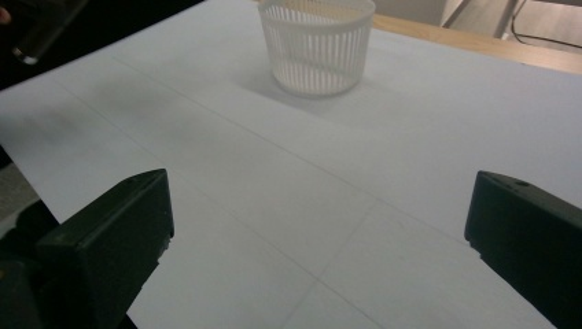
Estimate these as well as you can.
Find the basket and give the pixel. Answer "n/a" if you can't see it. (316,41)
